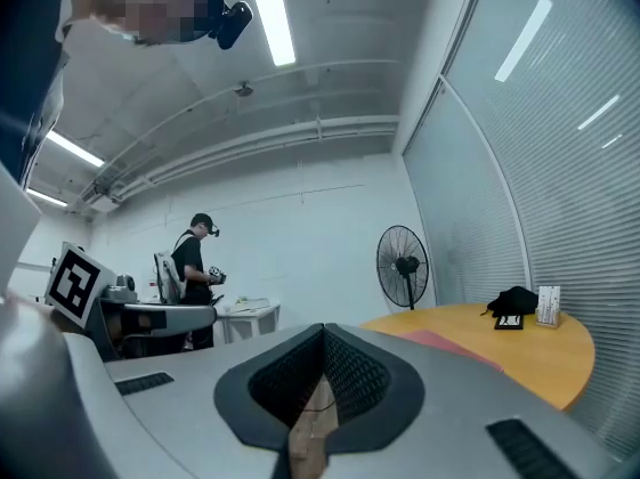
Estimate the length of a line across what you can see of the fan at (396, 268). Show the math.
Actual size ~ 50.0 cm
Edges: (377, 268), (427, 268)
Size in the image = 427 - 377 = 50 px
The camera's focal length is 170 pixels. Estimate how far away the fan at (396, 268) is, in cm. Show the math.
Distance = focal length * actual size / size in the image = 170 * 50.0 / 50 = 170.0 cm
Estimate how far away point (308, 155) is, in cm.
229.0
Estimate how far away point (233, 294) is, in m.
1.958
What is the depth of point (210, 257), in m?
2.082
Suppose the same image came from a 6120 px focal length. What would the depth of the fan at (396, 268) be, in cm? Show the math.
Distance = focal length * actual size / size in the image = 6120 * 50.0 / 50 = 6120.0 cm
